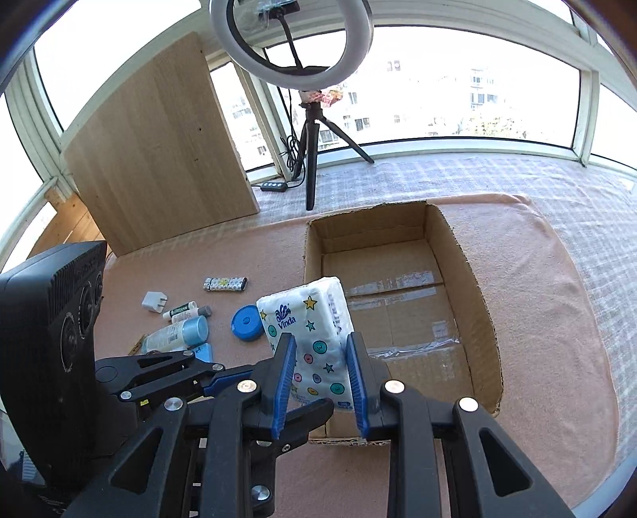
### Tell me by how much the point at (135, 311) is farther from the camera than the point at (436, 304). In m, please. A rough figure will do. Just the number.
0.15

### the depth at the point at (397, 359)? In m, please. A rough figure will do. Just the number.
0.24

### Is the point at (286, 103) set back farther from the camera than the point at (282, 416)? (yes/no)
Yes

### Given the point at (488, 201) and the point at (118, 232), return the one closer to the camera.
point at (488, 201)

